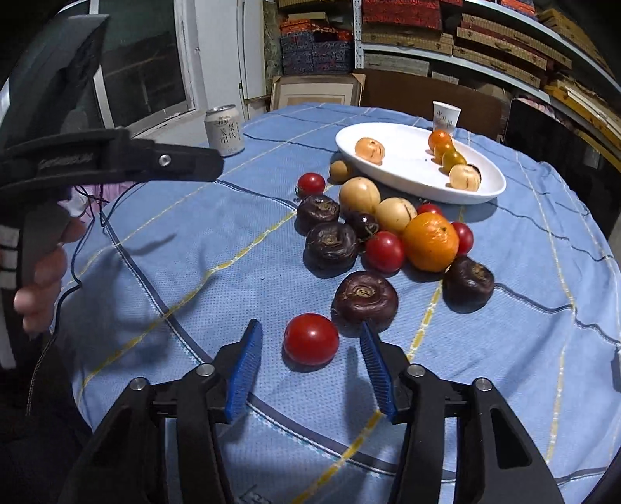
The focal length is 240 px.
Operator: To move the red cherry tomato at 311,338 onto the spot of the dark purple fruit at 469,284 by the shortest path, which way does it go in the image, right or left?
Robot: Right
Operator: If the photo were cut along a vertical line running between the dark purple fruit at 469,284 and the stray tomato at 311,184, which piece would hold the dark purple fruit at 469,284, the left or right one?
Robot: Right
